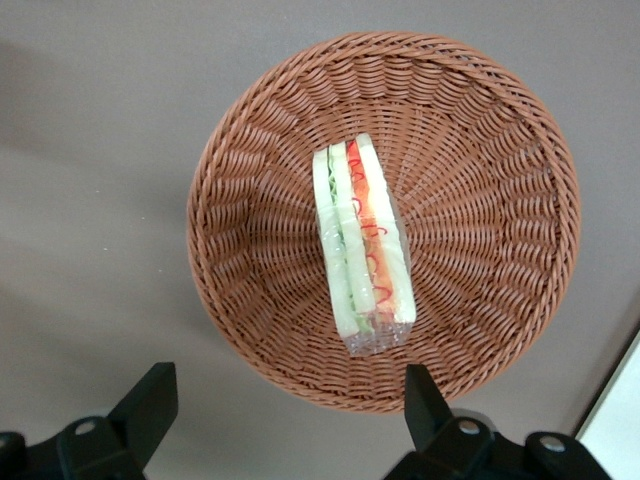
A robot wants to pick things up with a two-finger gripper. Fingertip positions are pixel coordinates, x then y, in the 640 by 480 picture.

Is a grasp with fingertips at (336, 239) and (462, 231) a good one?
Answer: No

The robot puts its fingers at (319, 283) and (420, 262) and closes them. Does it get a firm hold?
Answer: Yes

